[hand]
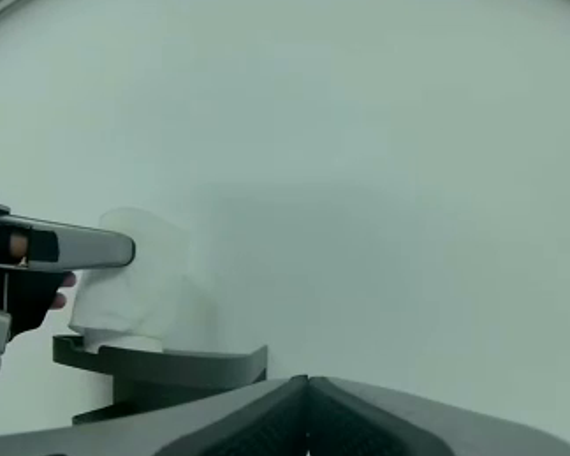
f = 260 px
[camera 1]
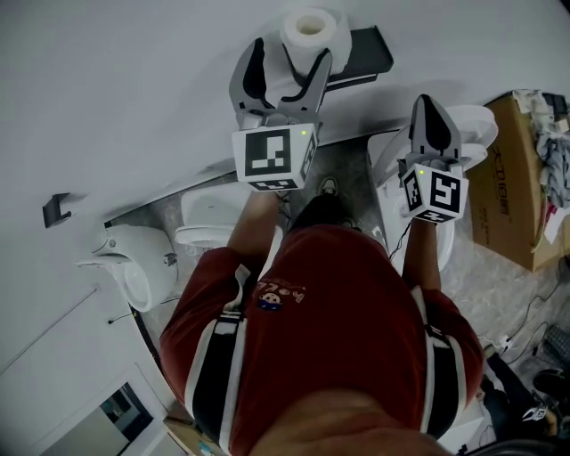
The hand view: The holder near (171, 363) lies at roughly 15.9 cm from the camera.
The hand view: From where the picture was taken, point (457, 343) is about 22.9 cm away.
